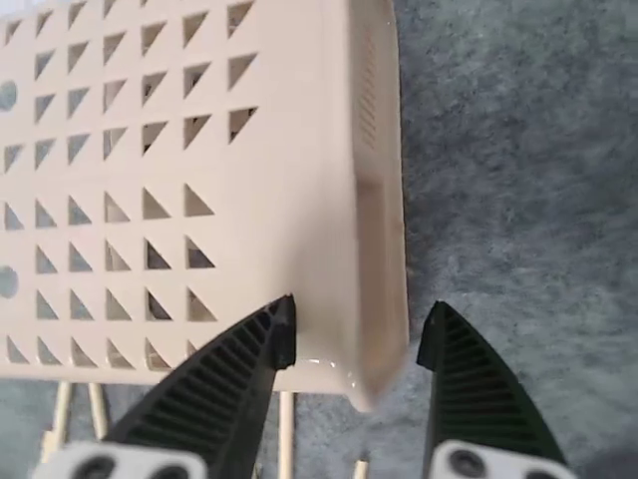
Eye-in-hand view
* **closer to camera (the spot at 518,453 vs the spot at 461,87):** The spot at 518,453
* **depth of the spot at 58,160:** 0.178 meters
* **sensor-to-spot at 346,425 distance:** 0.187 meters
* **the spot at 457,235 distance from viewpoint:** 0.173 meters
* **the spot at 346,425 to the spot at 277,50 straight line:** 0.148 meters
